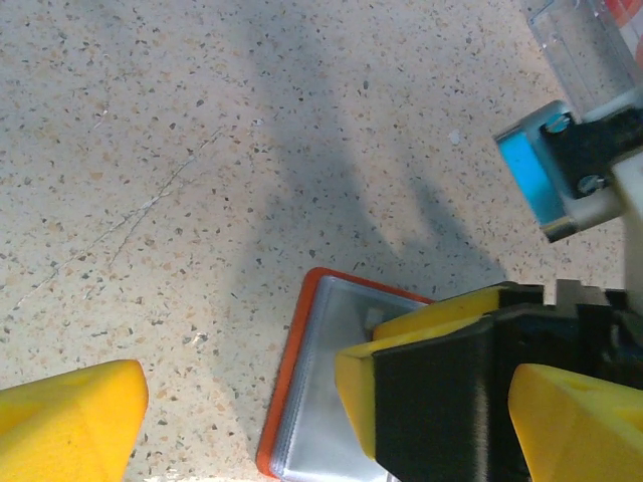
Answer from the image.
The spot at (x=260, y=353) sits 19.1 cm from the camera.
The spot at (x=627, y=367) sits 8.9 cm from the camera.
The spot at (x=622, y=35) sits 26.8 cm from the camera.
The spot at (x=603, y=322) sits 10.6 cm from the camera.
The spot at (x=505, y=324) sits 10.5 cm from the camera.
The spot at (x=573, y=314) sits 10.5 cm from the camera.
